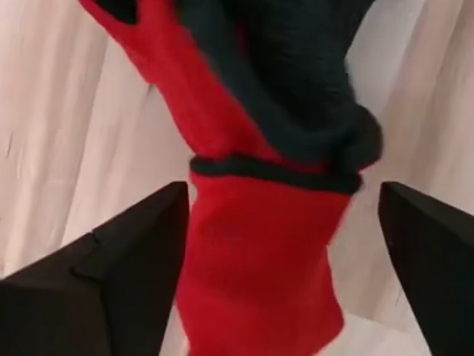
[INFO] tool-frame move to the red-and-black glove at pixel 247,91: left: 11 mm, up: 31 mm, forward: 1 mm
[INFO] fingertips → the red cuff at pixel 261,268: 20 mm
